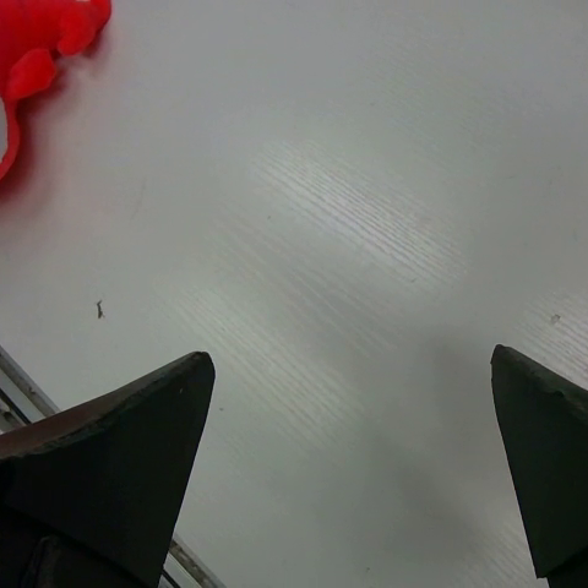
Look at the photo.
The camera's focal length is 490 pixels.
Tell me the sideways offset of the soft red toy at pixel (x=20, y=36) relative to the end effector. Give it in m. Roughly is fine. left 0.23
Quick check: fingertips to the soft red toy at pixel (x=20, y=36), along the approach axis, how far? Give it in m. Roughly is fine. 0.27
